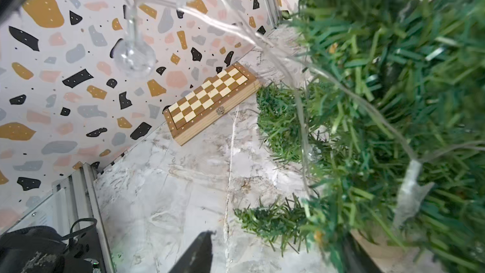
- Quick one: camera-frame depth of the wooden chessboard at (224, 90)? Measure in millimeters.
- 553 millimeters from the camera.
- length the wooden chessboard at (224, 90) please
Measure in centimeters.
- Probably 23.8 centimeters.
